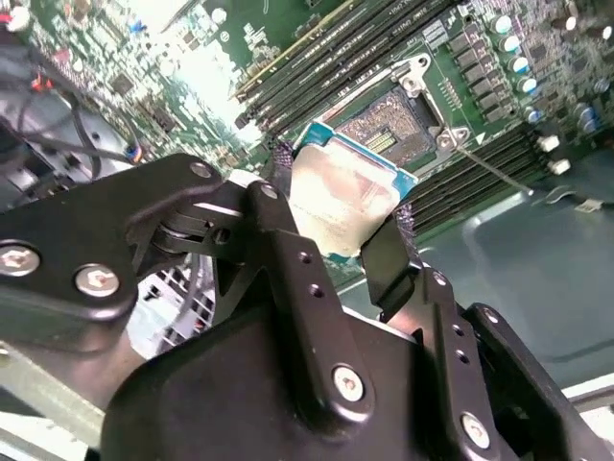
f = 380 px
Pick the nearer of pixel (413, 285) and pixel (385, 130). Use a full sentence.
Of pixel (413, 285) and pixel (385, 130), the lower depth value goes to pixel (413, 285).
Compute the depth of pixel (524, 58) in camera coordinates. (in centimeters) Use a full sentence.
Seen from the camera, pixel (524, 58) lies at a depth of 21.8 centimeters.
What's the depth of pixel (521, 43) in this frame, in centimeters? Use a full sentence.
The camera is separated from pixel (521, 43) by 22.2 centimeters.
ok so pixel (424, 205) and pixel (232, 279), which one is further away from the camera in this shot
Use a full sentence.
From the camera's viewpoint, the farther of pixel (424, 205) and pixel (232, 279) is pixel (424, 205).
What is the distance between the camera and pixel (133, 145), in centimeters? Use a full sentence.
The camera is separated from pixel (133, 145) by 25.3 centimeters.
